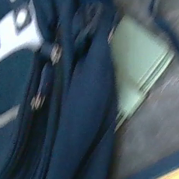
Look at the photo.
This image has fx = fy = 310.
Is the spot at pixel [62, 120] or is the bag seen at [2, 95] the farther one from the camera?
the bag seen at [2, 95]

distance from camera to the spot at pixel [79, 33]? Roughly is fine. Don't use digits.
twenty-seven centimetres

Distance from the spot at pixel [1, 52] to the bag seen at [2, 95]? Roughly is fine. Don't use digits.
seven centimetres

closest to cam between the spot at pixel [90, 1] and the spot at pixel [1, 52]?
the spot at pixel [90, 1]

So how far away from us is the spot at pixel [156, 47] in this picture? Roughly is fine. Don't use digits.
twenty-seven centimetres

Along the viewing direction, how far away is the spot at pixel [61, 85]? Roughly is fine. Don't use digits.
twenty-six centimetres

